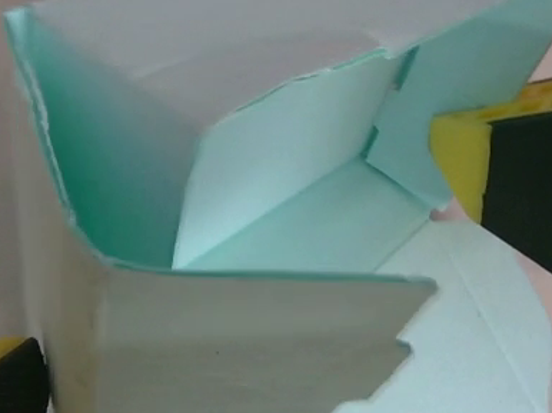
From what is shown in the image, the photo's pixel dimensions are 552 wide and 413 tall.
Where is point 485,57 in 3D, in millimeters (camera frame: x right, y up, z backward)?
(70, 50, -182)

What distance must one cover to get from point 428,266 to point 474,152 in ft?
0.29

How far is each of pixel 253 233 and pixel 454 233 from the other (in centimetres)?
12.3

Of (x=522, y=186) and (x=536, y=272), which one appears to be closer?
(x=522, y=186)

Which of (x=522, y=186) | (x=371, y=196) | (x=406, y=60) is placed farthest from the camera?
(x=371, y=196)

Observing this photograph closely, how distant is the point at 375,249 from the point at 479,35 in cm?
8.5

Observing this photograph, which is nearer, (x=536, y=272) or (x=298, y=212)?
(x=298, y=212)

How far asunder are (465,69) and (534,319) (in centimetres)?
17.4

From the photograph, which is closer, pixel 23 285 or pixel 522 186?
pixel 23 285

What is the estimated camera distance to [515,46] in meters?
0.18

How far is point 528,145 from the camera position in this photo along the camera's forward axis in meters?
0.17

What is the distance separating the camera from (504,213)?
179 mm

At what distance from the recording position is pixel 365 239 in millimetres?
213

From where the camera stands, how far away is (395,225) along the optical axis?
0.732 ft

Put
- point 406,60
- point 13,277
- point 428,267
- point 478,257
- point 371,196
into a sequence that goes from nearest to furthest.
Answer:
point 13,277
point 406,60
point 371,196
point 428,267
point 478,257

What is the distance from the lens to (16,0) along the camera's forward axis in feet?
0.53

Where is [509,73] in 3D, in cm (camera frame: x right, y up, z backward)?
(7.8, 4.4, -18.2)

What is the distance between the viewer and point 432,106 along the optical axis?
0.662 feet

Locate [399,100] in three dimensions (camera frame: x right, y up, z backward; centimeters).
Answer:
(4.6, 4.0, -20.7)

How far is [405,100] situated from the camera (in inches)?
8.08

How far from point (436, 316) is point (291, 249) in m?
0.09

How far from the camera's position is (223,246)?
186 mm

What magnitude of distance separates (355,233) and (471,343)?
0.10 metres
